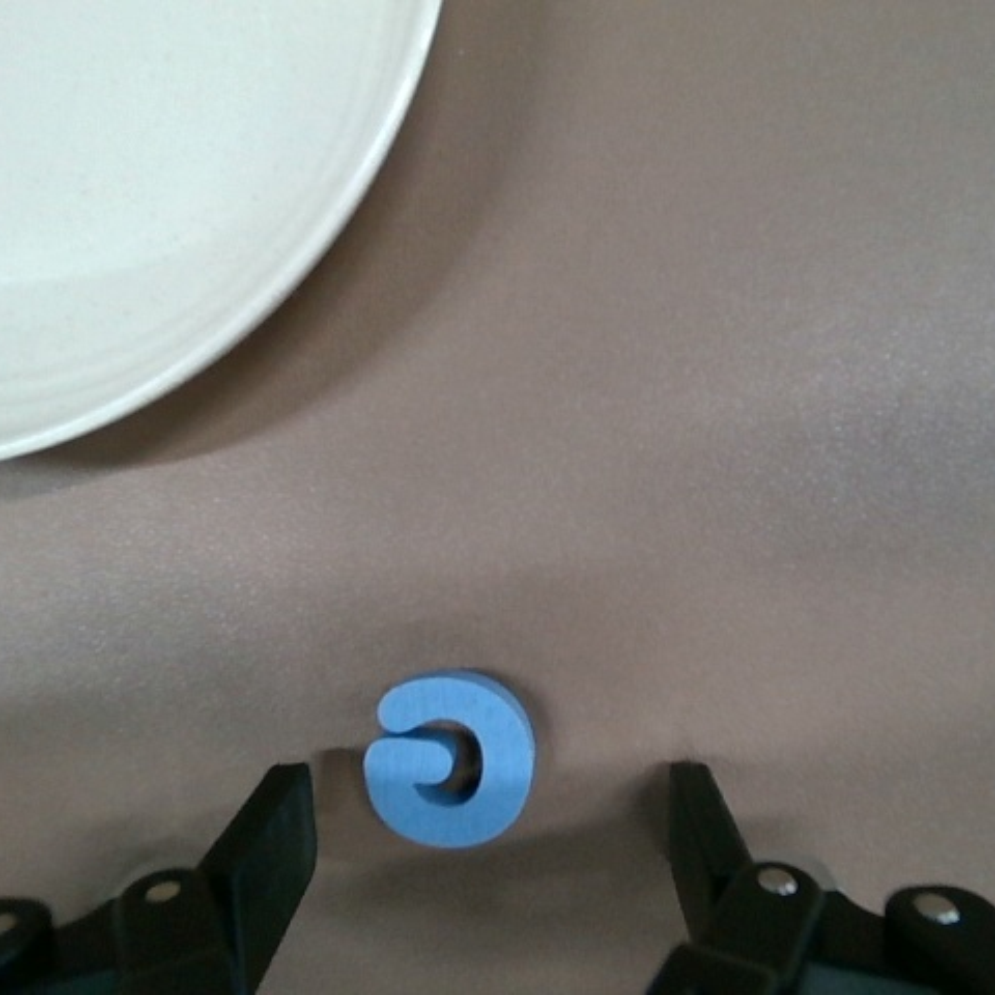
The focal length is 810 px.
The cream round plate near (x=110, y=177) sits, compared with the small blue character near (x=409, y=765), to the left in the photo.
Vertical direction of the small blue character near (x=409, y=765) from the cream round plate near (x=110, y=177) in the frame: down
